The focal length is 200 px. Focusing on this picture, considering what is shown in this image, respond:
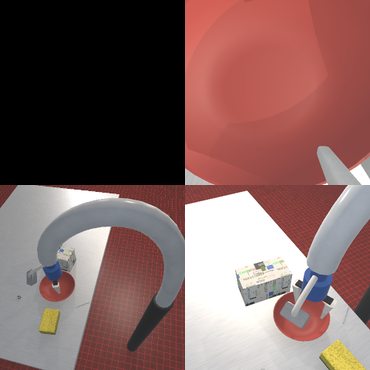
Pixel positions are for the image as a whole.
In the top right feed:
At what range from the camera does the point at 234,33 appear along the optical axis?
0.132 meters

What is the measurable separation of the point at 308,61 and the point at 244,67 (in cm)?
4.7

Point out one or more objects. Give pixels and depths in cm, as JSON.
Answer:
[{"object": "bowl", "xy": [274, 80], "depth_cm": 15.5}]

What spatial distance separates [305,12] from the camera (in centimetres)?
12.6

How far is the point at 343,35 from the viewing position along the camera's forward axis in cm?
13.5

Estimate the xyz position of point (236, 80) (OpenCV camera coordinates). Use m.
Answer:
(-0.032, -0.009, 0.151)

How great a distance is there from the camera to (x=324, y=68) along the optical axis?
0.510 feet

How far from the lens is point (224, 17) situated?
11.8 cm

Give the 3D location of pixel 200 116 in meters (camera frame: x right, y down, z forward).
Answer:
(-0.062, 0.019, 0.153)

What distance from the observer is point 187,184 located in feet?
0.669

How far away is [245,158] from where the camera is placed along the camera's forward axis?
0.571 feet

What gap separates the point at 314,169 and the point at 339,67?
0.087 metres

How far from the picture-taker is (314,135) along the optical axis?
6.98 inches
